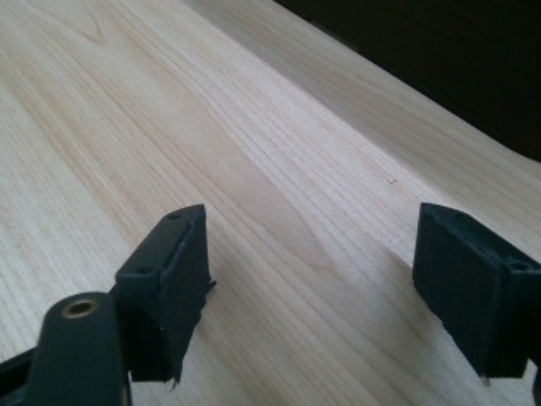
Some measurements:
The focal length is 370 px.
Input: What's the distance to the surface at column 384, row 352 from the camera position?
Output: about 9.7 centimetres
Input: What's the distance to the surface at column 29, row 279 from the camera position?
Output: about 11.1 centimetres
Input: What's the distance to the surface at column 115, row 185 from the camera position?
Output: about 12.8 centimetres
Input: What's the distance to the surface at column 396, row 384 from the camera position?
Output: about 9.3 centimetres
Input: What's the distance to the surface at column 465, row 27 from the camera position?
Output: about 11.8 centimetres
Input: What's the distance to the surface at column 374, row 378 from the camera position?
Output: about 9.4 centimetres
